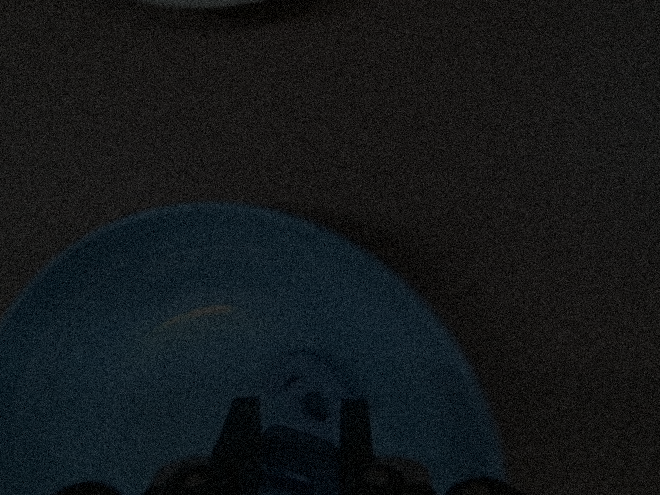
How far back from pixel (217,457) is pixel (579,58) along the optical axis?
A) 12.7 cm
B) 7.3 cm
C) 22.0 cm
B)

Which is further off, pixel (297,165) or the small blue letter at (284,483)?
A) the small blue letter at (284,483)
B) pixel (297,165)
B)

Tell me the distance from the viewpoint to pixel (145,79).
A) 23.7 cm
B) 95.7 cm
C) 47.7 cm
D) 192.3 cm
A)

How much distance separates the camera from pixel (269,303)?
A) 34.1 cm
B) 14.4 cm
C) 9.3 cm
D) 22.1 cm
D)

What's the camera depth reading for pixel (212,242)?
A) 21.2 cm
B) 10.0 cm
A)

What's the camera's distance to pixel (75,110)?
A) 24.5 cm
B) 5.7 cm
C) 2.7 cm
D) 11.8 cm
A)

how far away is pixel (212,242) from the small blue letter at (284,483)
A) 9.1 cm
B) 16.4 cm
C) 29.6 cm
A)

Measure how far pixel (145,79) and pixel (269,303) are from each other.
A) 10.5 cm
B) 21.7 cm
A)

